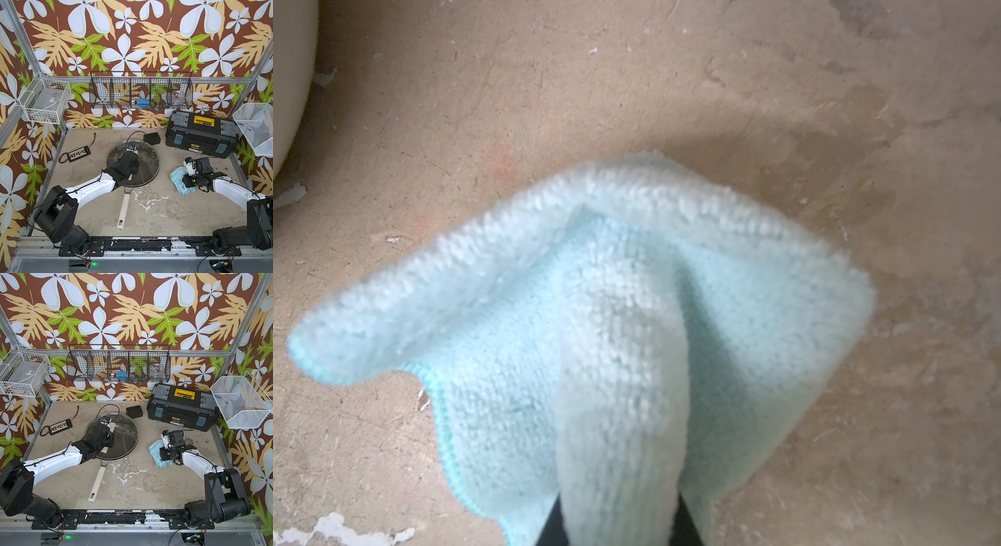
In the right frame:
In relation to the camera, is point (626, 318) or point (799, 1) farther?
point (799, 1)

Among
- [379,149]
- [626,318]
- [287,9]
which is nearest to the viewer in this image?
[626,318]

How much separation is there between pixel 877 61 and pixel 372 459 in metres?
0.267

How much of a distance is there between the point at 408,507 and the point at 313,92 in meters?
0.196

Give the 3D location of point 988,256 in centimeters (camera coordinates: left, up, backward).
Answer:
(-12.7, 0.5, -13.3)

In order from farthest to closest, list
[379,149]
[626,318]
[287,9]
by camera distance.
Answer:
[379,149] → [287,9] → [626,318]

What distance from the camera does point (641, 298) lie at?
6.4 centimetres

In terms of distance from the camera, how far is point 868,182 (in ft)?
0.455

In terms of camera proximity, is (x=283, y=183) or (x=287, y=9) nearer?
(x=287, y=9)

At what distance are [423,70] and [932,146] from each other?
22.1 cm

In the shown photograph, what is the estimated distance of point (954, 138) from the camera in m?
0.137

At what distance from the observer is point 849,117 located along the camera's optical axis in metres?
0.141

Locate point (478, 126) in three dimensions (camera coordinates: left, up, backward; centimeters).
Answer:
(7.4, 6.4, -15.5)

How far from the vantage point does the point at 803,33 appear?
0.145m

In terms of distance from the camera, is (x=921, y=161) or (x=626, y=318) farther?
(x=921, y=161)

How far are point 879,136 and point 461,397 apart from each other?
170 mm

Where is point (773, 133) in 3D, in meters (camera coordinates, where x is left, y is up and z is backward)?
(-0.055, 0.053, -0.143)

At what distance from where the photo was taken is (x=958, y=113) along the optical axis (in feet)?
0.452

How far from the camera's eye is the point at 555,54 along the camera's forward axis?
15.4 centimetres

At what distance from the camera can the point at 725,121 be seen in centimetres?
14.5

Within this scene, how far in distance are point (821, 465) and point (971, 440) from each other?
51 millimetres

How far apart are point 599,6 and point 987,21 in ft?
0.500

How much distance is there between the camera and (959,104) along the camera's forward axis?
0.138 meters
